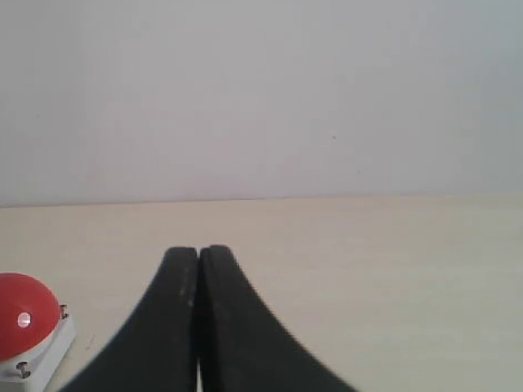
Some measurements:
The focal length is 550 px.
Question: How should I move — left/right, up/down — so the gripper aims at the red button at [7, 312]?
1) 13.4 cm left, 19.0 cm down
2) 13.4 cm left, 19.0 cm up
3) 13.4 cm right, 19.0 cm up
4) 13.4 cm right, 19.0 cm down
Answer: 1) 13.4 cm left, 19.0 cm down

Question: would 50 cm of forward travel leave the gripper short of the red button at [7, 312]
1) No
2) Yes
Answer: 1) No

